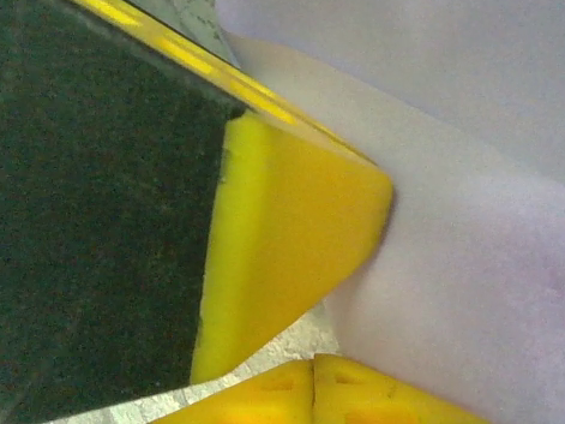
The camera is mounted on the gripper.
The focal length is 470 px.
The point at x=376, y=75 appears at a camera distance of 8.0 centimeters.
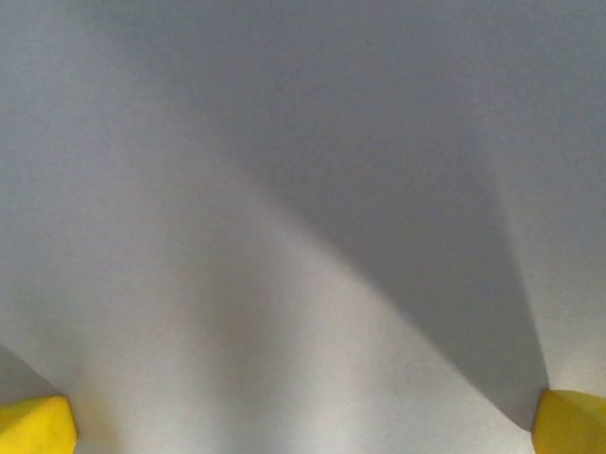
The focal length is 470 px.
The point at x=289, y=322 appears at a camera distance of 8.2 centimeters.
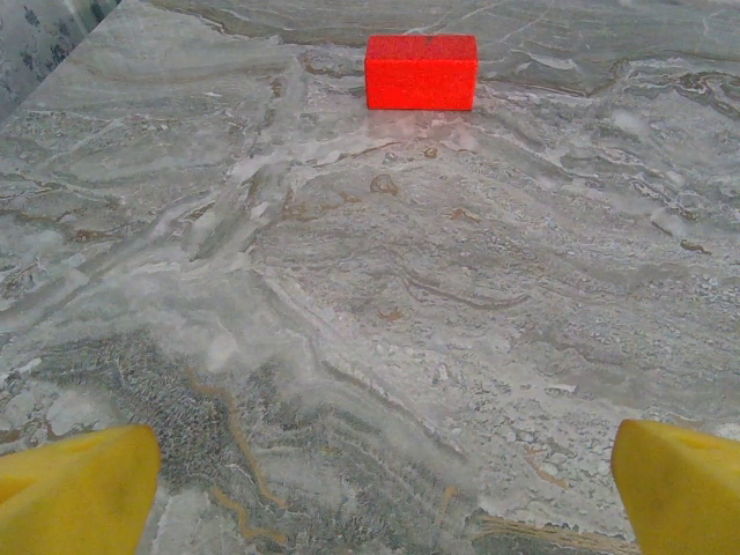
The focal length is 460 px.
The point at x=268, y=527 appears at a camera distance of 13.6 centimeters.
